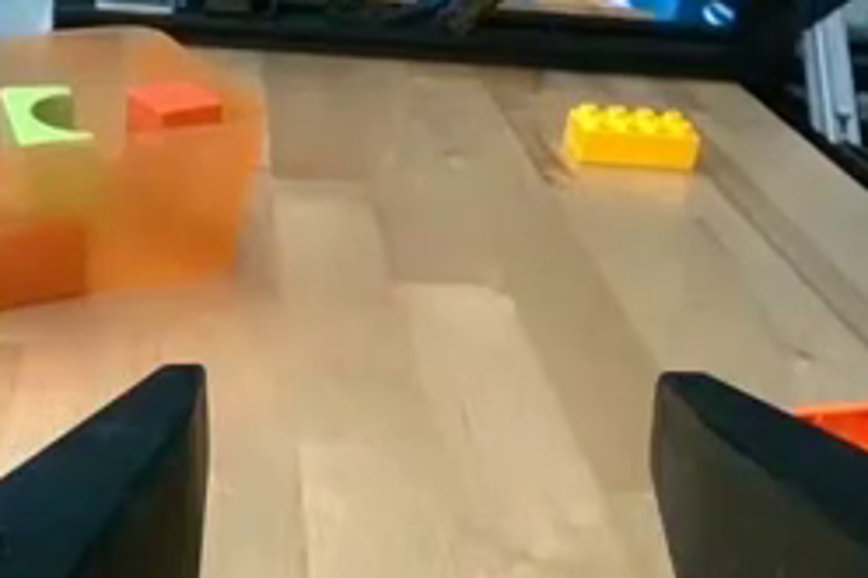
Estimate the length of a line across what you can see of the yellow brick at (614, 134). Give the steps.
Physical size ~ 7.1 cm
Edge pixels: (564, 131), (697, 141)
Size in pixels = sqrt((697 - 564)**2 + (141 - 131)**2) = 133 px
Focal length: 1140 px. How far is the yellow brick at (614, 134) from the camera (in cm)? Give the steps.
Depth = focal length * physical size / size in pixels = 1140 * 7.1 / 133 = 60.9 cm
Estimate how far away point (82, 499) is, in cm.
7.5
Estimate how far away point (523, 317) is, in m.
0.455
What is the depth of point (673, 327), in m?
0.456
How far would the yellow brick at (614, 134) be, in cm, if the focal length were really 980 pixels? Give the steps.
Depth = focal length * physical size / size in pixels = 980 * 7.1 / 133 = 52.3 cm
